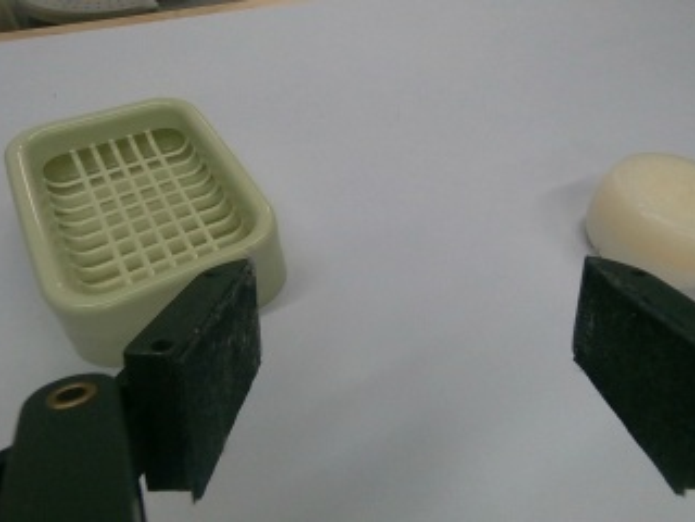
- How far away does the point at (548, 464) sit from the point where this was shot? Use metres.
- about 0.156 m
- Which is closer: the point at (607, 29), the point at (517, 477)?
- the point at (517, 477)
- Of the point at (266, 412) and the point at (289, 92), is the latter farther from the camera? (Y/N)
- Y
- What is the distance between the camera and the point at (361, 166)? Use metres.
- about 0.262 m
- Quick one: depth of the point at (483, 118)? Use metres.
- about 0.300 m
